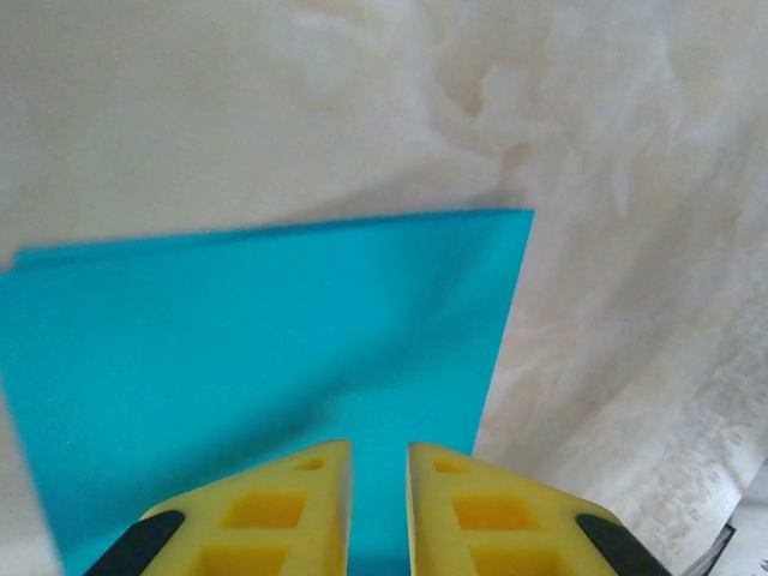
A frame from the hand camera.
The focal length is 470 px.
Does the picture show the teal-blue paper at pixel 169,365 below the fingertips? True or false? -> False
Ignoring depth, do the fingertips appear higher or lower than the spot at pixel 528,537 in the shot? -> Higher
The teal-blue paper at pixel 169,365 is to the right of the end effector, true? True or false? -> False
